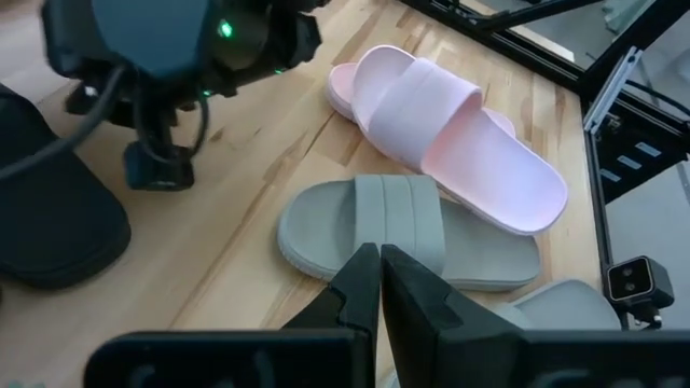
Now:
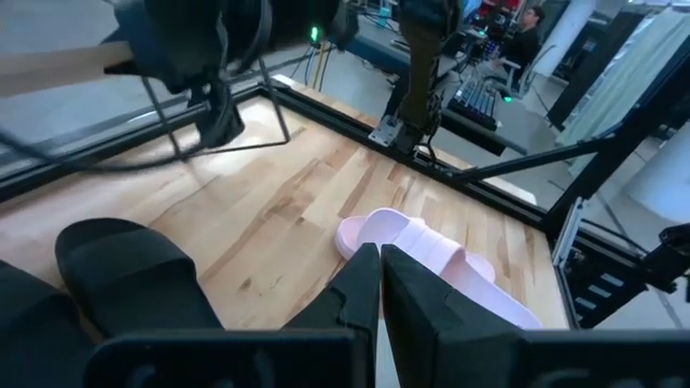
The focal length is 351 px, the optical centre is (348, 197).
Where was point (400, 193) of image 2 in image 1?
[411, 42]
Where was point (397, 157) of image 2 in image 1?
[410, 2]
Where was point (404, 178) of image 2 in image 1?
[417, 26]
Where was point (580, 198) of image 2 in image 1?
[634, 49]
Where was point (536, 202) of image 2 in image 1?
[574, 59]
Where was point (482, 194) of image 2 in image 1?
[510, 46]
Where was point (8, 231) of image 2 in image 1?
out of view
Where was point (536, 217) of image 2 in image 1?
[572, 75]
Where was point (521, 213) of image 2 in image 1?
[554, 71]
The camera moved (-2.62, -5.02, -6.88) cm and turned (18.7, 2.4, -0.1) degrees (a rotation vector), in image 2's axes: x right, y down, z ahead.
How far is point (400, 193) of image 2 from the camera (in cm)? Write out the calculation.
In image 1: (411, 42)
Lens distortion: small
Corrected for the turn = (411, 42) rotated by (-18.7, -2.4, 0.1) degrees = (391, 166)
Shift in y = 166 - 193 = -27 px
Pixels from centre = 166 - 197 = -31 px
Depth = (focal length · move down - pixels from centre · move ahead) / shift = (351 · (-5.02) - (-31) · (-6.88)) / (-27) = (-1762.02 - 213.28) / (-27) = -1975.3 / (-27) = 73.2 cm
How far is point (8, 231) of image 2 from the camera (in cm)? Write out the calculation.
In image 1: out of view, so can't triangulate
Depth ≈ 35.7 cm
